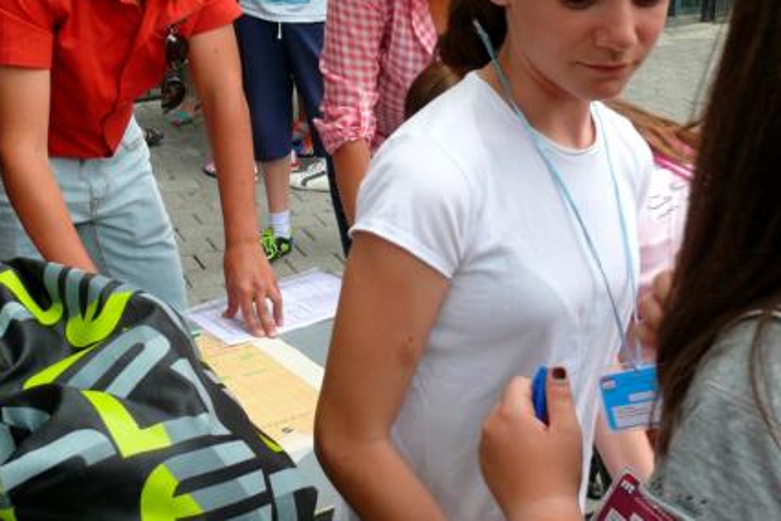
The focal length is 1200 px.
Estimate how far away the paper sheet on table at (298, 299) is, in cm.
260.7
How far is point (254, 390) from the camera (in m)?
2.287
